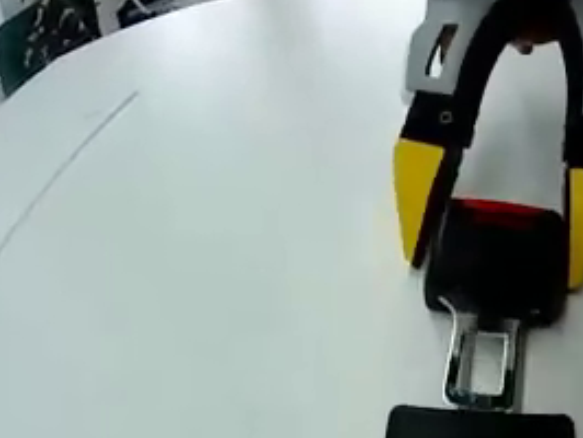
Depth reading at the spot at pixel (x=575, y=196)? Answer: 14.5cm
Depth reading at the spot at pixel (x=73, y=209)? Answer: 31.0cm
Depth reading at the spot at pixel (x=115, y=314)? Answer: 21.4cm
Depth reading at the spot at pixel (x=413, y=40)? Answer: 18.6cm
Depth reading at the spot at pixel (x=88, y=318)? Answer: 21.8cm
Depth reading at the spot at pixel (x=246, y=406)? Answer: 15.6cm
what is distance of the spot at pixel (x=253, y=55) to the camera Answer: 44.4cm
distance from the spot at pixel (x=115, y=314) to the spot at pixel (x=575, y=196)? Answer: 20.7cm
